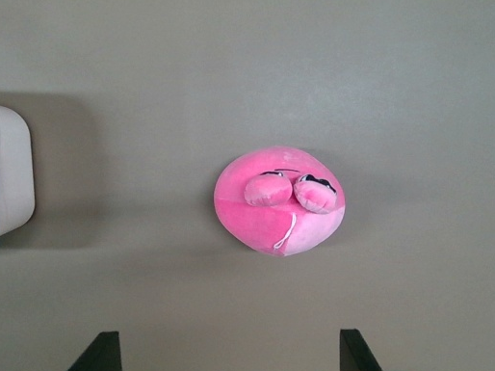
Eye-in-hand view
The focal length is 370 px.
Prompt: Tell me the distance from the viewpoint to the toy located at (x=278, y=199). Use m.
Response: 0.425

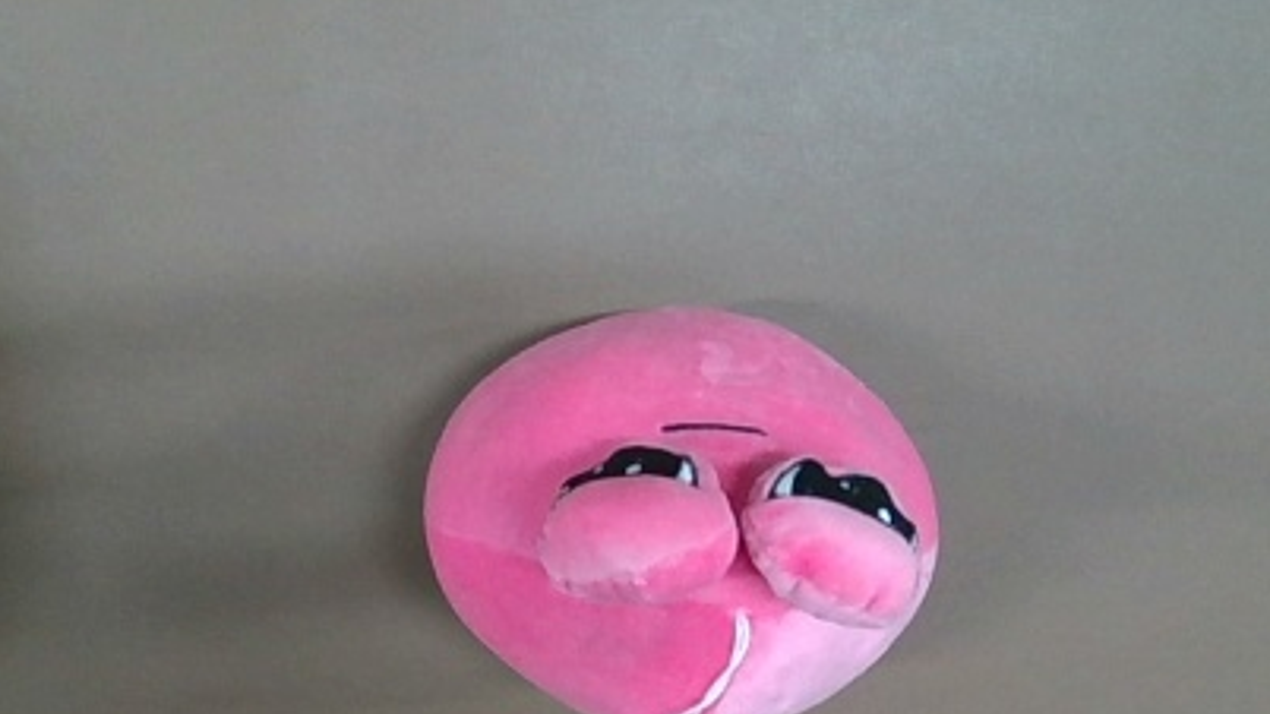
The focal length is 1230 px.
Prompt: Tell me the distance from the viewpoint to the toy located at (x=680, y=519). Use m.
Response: 0.327

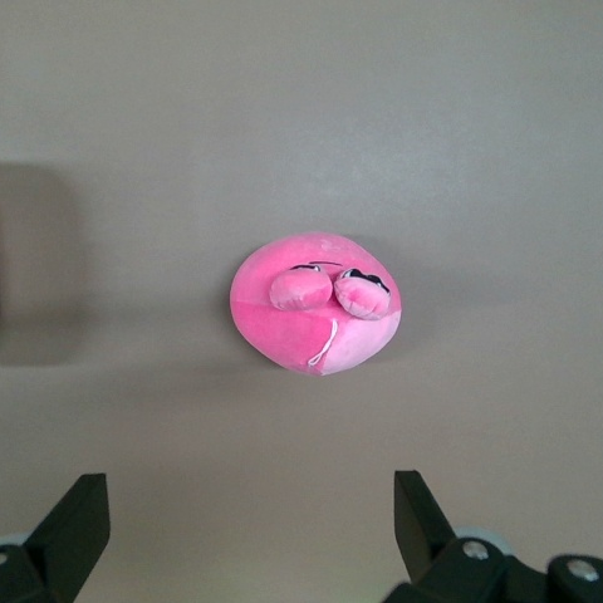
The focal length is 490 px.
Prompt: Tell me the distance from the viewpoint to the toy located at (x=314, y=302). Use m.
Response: 0.425

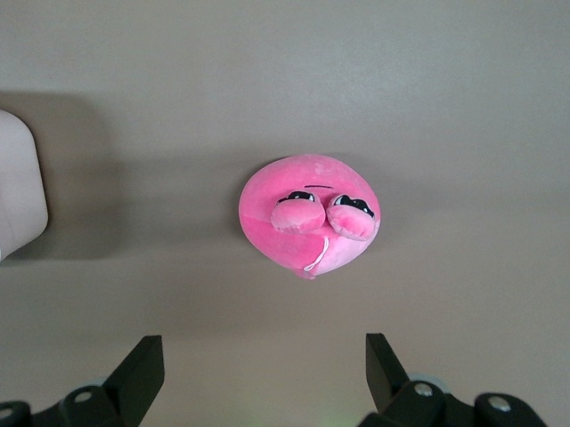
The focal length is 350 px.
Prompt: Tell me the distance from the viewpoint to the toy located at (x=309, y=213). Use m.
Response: 0.338

